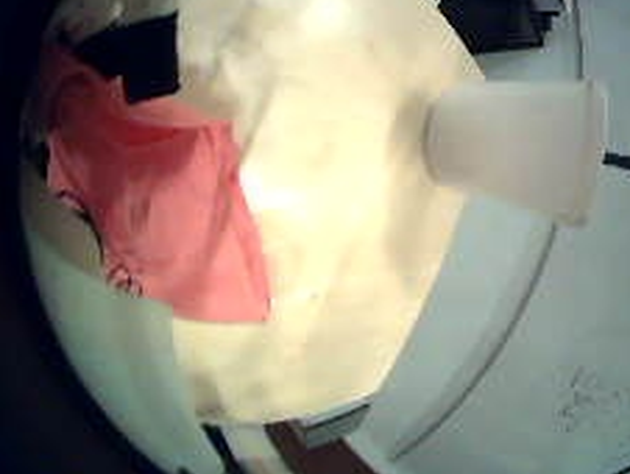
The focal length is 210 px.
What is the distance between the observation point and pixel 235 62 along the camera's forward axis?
13.1cm

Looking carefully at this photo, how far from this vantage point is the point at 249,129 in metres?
0.161

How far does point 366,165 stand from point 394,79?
105 mm

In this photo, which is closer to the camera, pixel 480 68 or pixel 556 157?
pixel 556 157

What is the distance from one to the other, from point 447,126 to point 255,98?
21.0 centimetres

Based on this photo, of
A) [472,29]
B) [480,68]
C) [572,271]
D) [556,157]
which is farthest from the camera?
[480,68]

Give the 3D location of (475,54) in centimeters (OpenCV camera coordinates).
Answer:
(77.7, -93.1, 57.3)

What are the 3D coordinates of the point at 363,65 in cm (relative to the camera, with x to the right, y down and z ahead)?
(3.6, -16.6, 15.7)

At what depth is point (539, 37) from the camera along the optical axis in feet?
0.763

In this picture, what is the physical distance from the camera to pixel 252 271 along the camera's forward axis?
18.4 cm

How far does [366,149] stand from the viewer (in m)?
0.204

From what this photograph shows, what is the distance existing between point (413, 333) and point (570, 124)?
1.027 metres

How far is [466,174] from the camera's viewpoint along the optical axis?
0.188 m

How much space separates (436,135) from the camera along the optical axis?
8.03 inches

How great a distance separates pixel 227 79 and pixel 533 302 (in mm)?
916

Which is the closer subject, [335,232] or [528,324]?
[335,232]

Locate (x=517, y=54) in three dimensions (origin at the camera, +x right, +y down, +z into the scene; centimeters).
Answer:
(87.4, -80.1, 38.4)

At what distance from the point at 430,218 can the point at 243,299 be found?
27.4cm

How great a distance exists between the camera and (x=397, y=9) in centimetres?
12.8

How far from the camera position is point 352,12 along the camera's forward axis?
0.409 feet

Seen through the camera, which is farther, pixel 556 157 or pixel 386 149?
pixel 386 149

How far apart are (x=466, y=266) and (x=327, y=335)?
66.1 cm

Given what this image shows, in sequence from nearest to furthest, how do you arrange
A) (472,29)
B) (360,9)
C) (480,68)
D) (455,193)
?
(360,9), (455,193), (472,29), (480,68)
